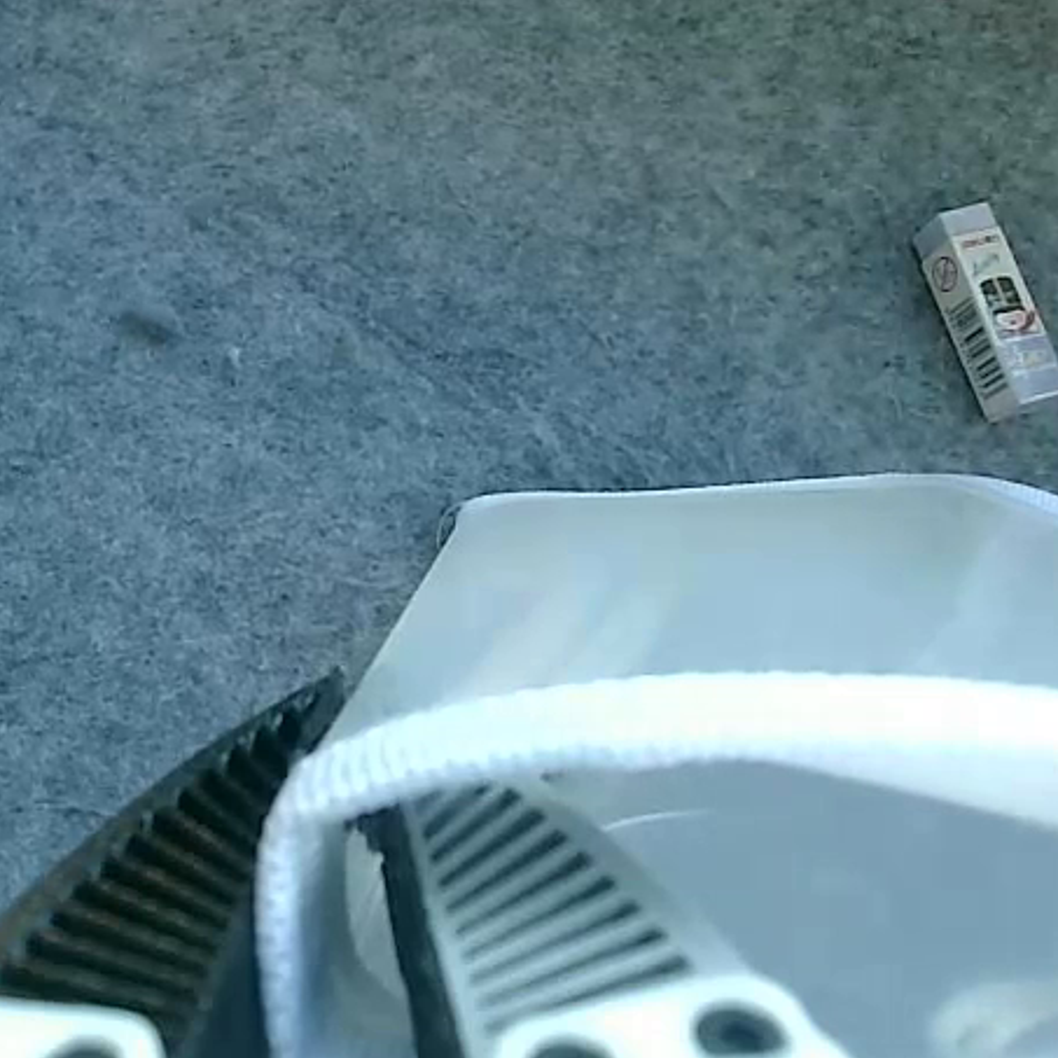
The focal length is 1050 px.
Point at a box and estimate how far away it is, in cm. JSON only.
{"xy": [989, 314], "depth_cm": 28.5}
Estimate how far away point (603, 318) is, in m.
0.30
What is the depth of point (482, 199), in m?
0.31
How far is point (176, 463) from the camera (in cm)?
28.7
